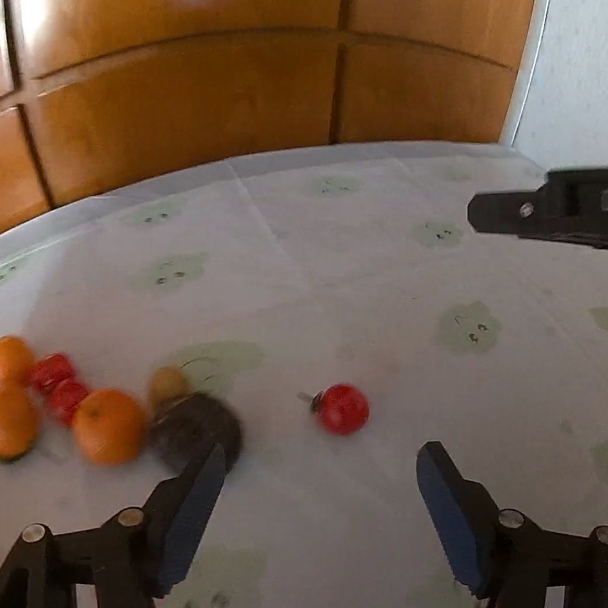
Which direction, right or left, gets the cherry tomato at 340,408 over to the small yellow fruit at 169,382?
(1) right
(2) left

(2)

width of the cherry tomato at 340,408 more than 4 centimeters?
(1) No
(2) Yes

(1)

